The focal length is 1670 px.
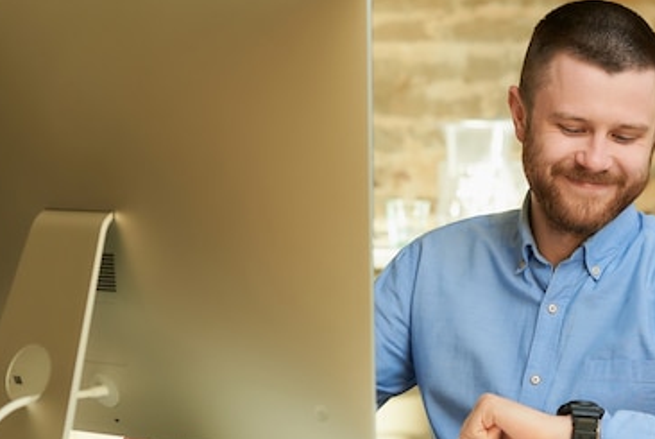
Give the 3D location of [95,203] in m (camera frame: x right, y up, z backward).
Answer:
(-0.23, 0.02, -1.64)

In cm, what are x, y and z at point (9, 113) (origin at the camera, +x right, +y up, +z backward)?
(-32, 11, -169)

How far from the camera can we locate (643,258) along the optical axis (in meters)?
2.11

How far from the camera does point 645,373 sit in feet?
6.81

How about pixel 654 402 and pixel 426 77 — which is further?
pixel 426 77

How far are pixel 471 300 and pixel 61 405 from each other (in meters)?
0.72

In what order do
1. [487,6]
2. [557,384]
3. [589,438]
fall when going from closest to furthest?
[589,438] < [557,384] < [487,6]

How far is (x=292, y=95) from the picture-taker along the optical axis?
150cm

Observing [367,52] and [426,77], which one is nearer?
[367,52]

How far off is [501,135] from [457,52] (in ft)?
0.86

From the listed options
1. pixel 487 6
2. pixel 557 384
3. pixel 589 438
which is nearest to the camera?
pixel 589 438

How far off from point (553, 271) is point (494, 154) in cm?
216

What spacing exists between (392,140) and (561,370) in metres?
2.38

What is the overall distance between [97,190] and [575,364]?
0.74 meters

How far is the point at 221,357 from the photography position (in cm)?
158

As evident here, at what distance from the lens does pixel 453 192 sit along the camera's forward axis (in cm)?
416

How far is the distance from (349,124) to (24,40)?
39 cm

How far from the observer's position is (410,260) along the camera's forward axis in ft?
7.43

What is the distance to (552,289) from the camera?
2.12 m

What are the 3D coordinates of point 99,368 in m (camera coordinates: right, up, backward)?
(-0.23, -0.15, -1.67)

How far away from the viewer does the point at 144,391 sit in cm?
165

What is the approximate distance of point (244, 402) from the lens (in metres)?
1.58

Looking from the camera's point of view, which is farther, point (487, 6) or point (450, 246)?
point (487, 6)
